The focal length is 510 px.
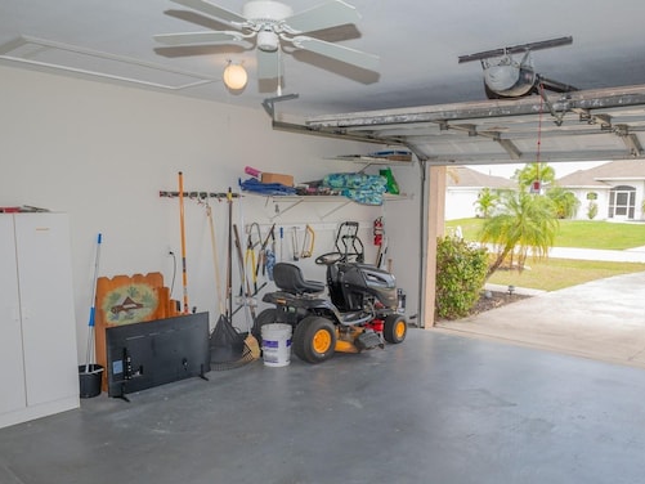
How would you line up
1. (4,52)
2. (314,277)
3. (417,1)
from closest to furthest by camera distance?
(417,1), (4,52), (314,277)

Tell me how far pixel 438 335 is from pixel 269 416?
310 centimetres

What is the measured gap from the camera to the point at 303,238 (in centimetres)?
633

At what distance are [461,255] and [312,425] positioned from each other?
15.0 ft

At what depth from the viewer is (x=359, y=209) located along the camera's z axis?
23.0 feet

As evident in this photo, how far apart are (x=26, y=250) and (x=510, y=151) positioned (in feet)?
16.1

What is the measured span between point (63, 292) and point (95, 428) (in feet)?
3.45

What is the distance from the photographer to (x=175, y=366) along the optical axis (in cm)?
459

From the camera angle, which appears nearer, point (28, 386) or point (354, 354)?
point (28, 386)

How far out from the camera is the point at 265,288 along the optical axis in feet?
19.6

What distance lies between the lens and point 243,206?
225 inches

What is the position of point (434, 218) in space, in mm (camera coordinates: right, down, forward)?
(1505, -319, 6764)

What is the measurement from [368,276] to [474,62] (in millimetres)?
2623

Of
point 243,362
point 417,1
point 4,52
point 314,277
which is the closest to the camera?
point 417,1

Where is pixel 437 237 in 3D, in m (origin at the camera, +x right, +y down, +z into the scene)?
(1.70, -0.07, 7.45)

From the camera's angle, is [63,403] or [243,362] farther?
[243,362]

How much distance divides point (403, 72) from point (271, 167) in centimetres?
236

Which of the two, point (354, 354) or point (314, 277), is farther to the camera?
point (314, 277)

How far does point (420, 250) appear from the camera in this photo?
683 cm

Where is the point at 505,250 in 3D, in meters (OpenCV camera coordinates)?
(3.47, 0.16, 9.50)

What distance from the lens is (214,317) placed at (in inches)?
219

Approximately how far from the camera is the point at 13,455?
3364mm

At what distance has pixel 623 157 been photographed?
16.9 feet
